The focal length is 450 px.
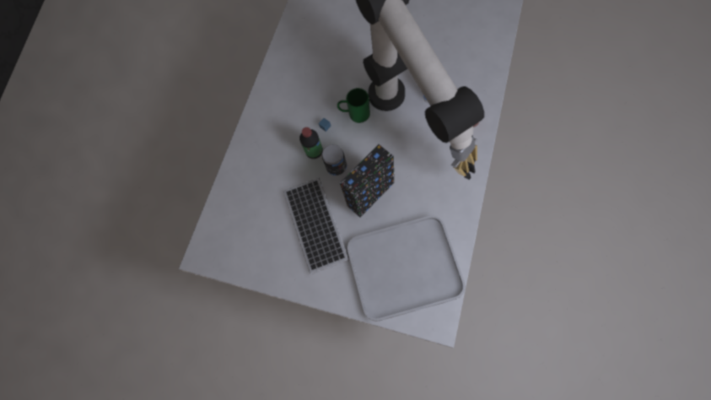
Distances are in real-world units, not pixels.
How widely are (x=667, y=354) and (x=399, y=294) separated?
1.280 m

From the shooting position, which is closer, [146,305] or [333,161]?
[333,161]

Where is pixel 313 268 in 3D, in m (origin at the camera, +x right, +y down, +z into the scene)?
(-0.132, 0.215, 1.403)

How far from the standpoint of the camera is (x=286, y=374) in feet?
6.383

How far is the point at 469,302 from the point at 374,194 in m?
0.857

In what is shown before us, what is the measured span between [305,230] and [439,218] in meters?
0.430

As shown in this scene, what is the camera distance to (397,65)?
1.401m

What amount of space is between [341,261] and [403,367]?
768 mm

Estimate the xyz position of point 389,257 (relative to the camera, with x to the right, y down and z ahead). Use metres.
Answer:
(0.106, 0.181, 1.407)

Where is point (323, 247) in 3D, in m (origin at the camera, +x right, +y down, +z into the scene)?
(-0.102, 0.152, 1.426)

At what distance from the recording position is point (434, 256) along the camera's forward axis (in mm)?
1395

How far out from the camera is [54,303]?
2148 mm

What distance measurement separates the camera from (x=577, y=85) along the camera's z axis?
228.8cm

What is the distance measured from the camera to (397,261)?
1401 mm

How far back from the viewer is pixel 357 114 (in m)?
1.525

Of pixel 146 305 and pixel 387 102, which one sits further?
pixel 146 305

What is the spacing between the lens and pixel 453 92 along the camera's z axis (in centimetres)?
109.6

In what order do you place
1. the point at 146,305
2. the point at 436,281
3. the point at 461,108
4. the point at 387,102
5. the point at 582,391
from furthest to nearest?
the point at 146,305 > the point at 582,391 > the point at 387,102 > the point at 436,281 > the point at 461,108

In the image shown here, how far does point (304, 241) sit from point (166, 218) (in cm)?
112.8

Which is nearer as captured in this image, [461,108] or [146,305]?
[461,108]

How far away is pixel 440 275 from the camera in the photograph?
54.11 inches

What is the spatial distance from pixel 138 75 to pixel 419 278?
6.884 feet

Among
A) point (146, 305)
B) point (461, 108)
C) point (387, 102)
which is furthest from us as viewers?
point (146, 305)
